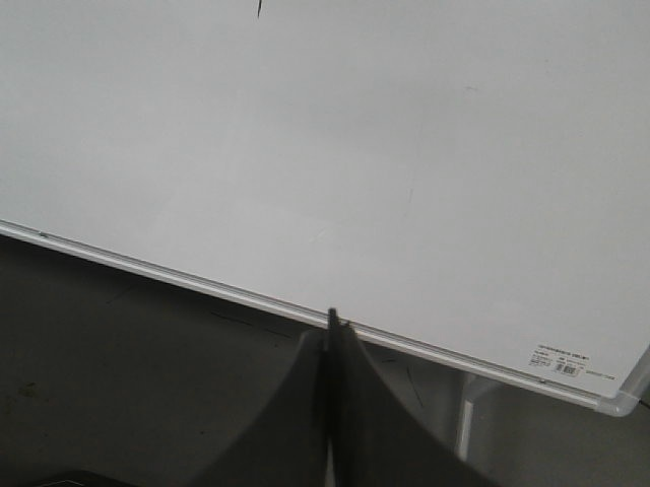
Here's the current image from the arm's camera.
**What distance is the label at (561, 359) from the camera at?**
Seen from the camera, the label at (561, 359) lies at a depth of 47.2 centimeters.

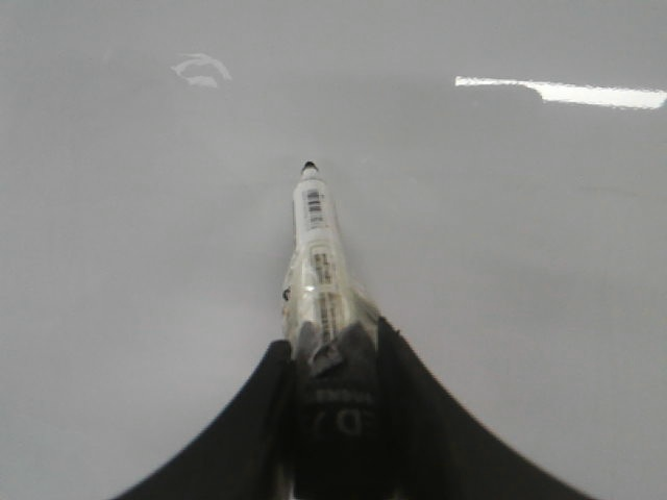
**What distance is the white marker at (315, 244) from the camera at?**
Seen from the camera, the white marker at (315, 244) lies at a depth of 16.4 centimeters.

